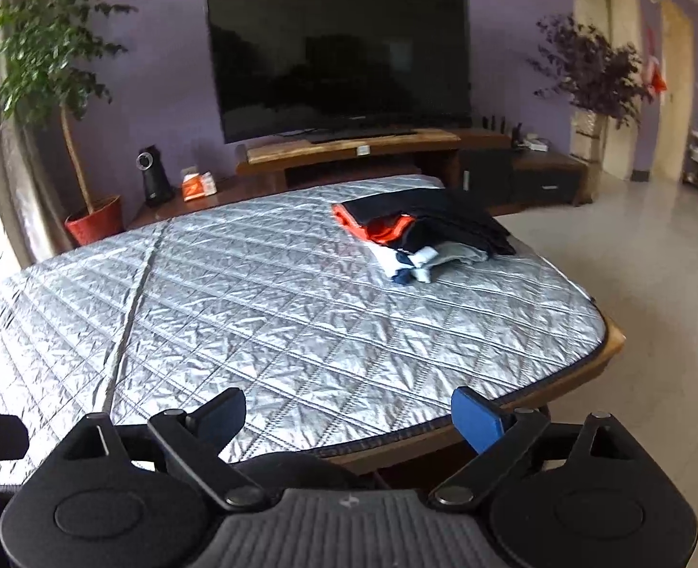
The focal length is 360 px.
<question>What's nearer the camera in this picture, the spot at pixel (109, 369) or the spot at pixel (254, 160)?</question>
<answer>The spot at pixel (109, 369)</answer>
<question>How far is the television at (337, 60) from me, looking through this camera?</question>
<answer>Around 3.8 feet</answer>
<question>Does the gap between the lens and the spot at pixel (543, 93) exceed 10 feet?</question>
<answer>No</answer>
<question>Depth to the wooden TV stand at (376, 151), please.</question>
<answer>Around 4.1 feet</answer>
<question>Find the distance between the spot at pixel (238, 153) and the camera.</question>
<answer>Around 4.3 feet</answer>
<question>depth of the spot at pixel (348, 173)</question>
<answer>Around 4.2 feet</answer>
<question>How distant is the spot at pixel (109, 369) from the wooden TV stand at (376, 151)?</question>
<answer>Around 3.7 feet</answer>
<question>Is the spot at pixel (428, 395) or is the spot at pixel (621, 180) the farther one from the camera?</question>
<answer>The spot at pixel (621, 180)</answer>
